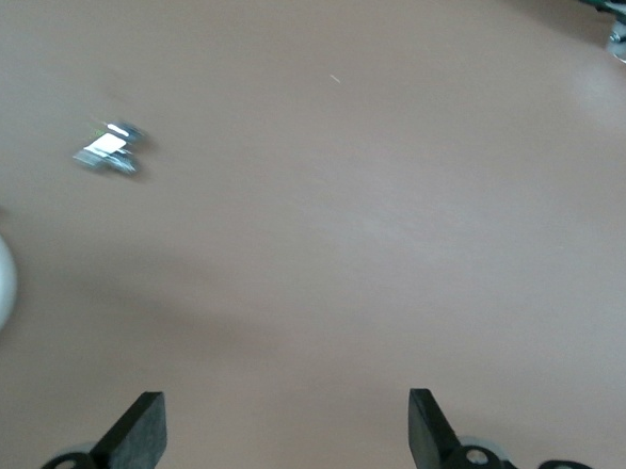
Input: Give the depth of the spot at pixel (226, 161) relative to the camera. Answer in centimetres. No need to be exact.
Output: Roughly 42cm.
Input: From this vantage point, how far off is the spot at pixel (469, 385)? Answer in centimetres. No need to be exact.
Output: Roughly 47cm.
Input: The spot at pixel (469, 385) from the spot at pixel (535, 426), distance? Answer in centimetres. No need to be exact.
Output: Roughly 10cm.
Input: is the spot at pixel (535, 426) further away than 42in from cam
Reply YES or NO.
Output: NO.
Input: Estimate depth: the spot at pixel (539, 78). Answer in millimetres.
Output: Roughly 471mm.
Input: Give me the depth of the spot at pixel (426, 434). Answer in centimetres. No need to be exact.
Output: Roughly 12cm.
